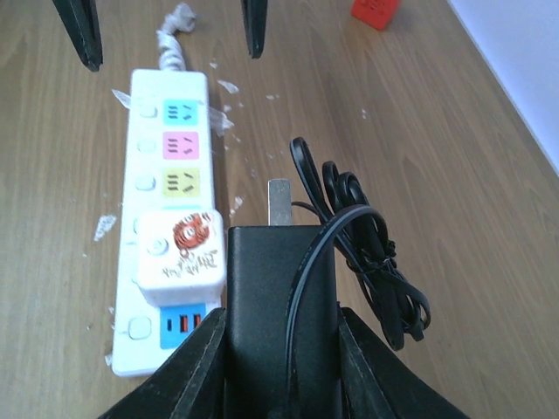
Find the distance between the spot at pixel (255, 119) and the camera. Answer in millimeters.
403 millimeters

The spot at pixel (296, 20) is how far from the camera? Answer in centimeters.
50.7 centimeters

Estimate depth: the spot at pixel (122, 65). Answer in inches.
15.8 inches

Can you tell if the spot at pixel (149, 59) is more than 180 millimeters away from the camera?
yes

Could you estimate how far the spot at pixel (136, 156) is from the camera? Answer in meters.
0.315 meters

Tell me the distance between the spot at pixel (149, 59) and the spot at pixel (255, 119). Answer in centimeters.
15.1 centimeters

